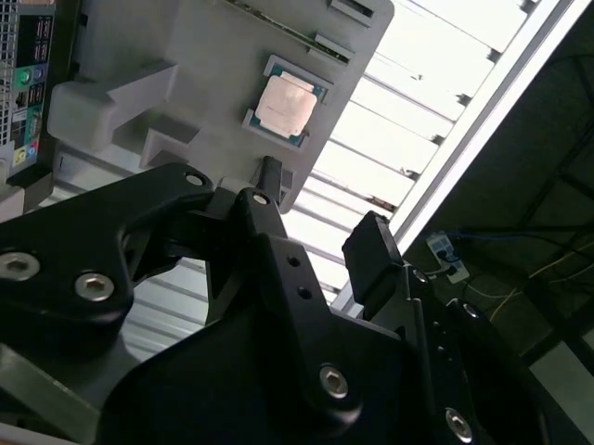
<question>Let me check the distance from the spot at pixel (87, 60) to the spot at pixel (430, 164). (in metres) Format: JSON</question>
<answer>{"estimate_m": 0.316}</answer>
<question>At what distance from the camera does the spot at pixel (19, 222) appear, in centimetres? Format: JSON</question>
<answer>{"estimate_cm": 6.7}</answer>
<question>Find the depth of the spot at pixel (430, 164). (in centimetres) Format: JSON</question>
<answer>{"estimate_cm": 34.9}</answer>
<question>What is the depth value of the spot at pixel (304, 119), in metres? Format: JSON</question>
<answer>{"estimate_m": 0.309}</answer>
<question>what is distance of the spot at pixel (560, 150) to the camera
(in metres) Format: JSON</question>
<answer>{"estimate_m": 1.173}</answer>
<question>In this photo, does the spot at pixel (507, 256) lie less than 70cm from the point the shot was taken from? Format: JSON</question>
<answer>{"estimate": false}</answer>
